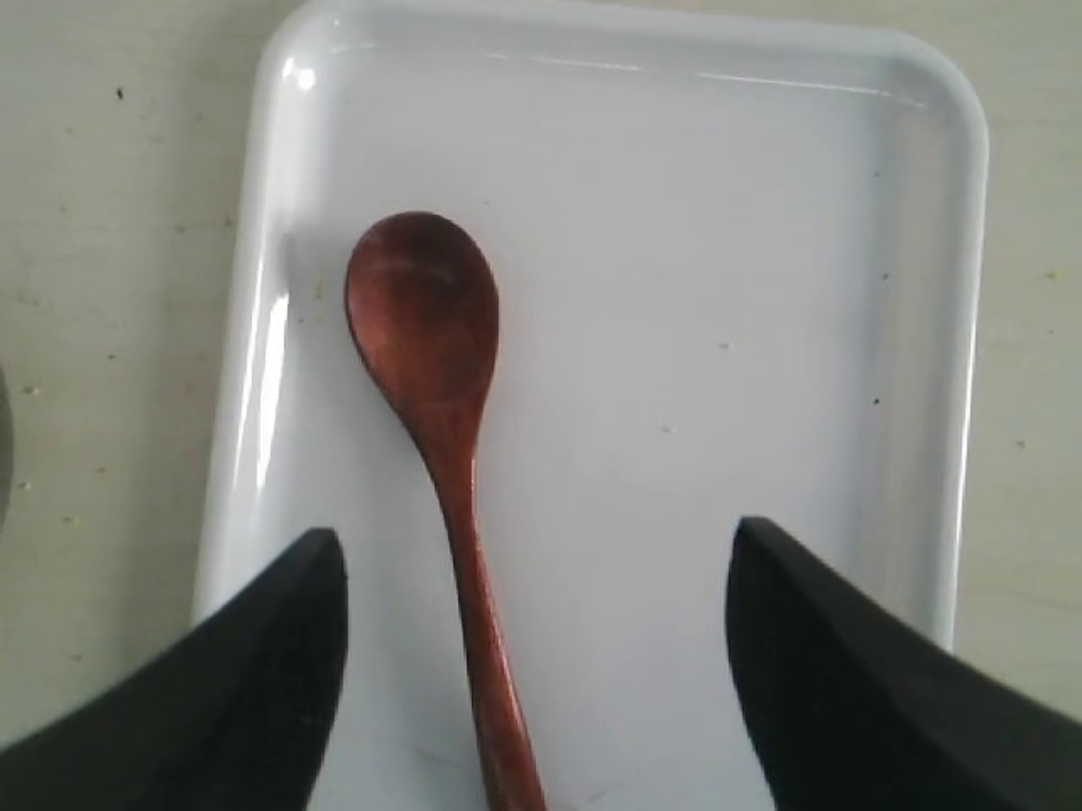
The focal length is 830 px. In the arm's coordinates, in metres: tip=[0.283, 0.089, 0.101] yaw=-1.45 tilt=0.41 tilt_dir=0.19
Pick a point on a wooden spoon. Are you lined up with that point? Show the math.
Wooden spoon: pixel (423, 303)
Where the gripper would land: (541, 504)
Gap right in the picture ≈ -0.034 m
Gap up in the picture ≈ 0.055 m
Picture right, in the arm's axes = (cos(yaw), sin(yaw)) = (cos(-1.45), sin(-1.45)) = (0.121, -0.993)
Picture up, in the arm's axes = (-sin(yaw), cos(yaw)) = (0.993, 0.121)
Move = gap right × picture right + gap up × picture up = -0.034 × (0.121, -0.993) + 0.055 × (0.993, 0.121) = (0.051, 0.040) m
Target = tip + move = (0.283, 0.089) + (0.051, 0.040) = (0.334, 0.129) m
Distance to move = √(0.051² + 0.040²) = 0.065 m
Lined up (within 0.02 m)? 0.065 ≥ 0.02, so no
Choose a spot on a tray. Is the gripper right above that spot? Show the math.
Tray: pixel (722, 212)
Where the gripper would land: (541, 504)
Gap right in the picture ≈ 0.051 m
Gap up in the picture ≈ 0.087 m
Picture right, in the arm's axes = (cos(yaw), sin(yaw)) = (cos(-1.45), sin(-1.45)) = (0.121, -0.993)
Picture up, in the arm's axes = (-sin(yaw), cos(yaw)) = (0.993, 0.121)
Move = gap right × picture right + gap up × picture up = 0.051 × (0.121, -0.993) + 0.087 × (0.993, 0.121) = (0.093, -0.040) m
Target = tip + move = (0.283, 0.089) + (0.093, -0.040) = (0.376, 0.049) m
Distance to move = √(0.093² + (-0.040)²) = 0.101 m
Lined up (within 0.02 m)? 0.101 ≥ 0.02, so no
